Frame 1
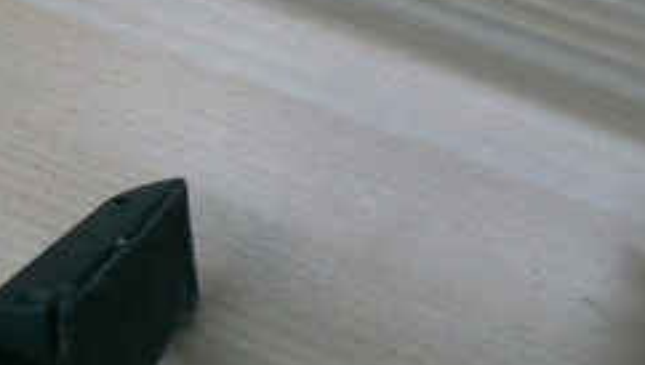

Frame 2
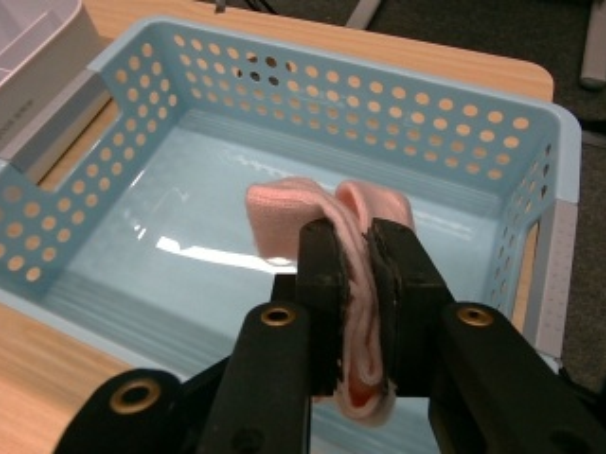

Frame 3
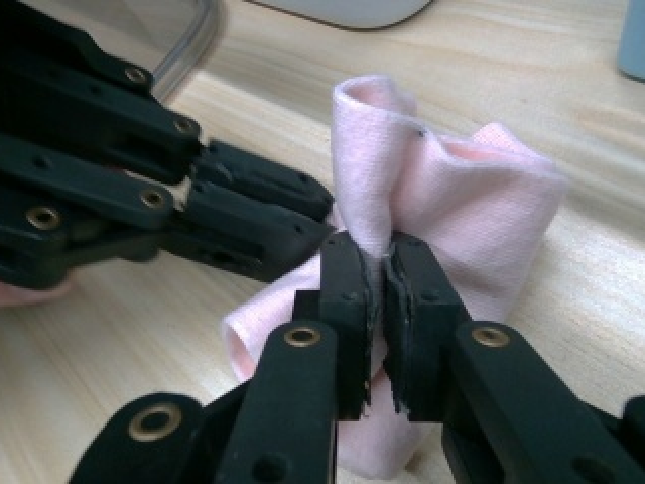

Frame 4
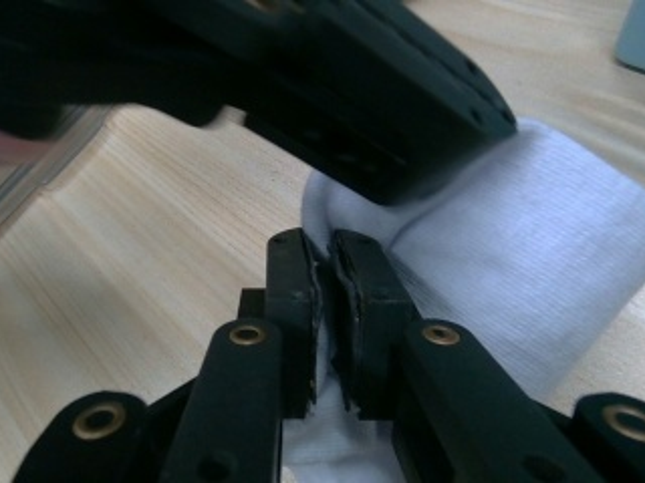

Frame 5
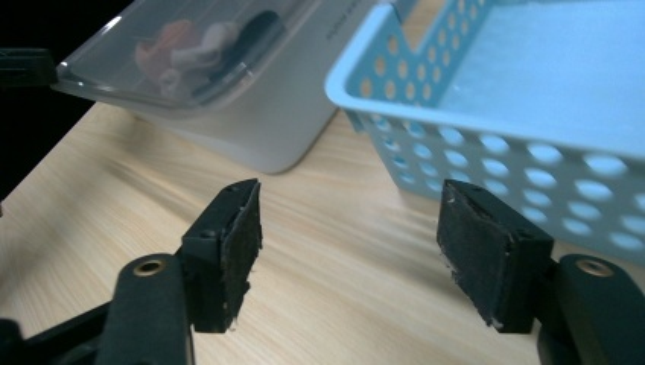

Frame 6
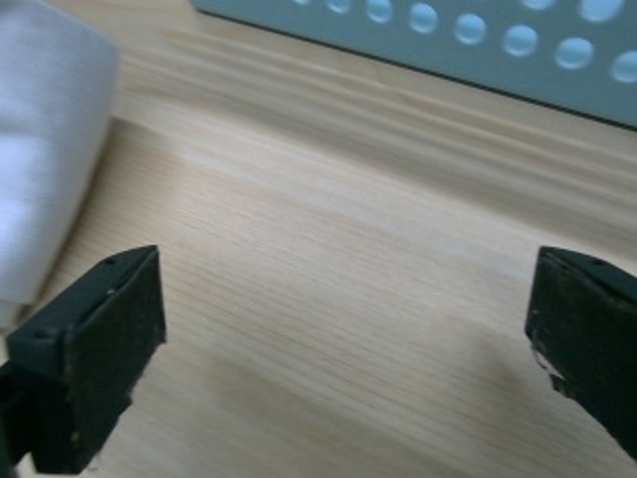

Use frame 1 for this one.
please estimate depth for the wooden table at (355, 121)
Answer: 11.8 cm
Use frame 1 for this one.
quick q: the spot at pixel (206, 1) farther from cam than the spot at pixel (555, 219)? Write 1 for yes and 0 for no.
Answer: 1
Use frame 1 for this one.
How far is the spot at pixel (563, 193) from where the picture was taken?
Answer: 10.6 cm
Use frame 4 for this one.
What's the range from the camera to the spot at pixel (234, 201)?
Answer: 15.8 cm
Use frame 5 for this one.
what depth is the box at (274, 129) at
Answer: 21.0 cm
